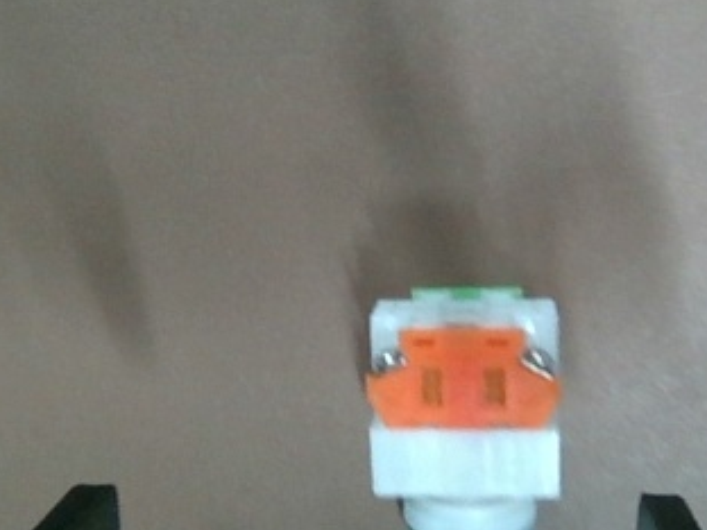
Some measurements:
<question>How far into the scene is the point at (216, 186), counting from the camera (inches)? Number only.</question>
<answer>7.6</answer>
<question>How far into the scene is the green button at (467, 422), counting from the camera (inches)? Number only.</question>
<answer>6.5</answer>
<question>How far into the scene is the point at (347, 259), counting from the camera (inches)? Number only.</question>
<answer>7.6</answer>
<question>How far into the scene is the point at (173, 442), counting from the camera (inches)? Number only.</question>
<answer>8.3</answer>
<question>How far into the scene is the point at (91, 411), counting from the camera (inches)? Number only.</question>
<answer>8.4</answer>
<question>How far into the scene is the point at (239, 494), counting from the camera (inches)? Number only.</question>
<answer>8.3</answer>
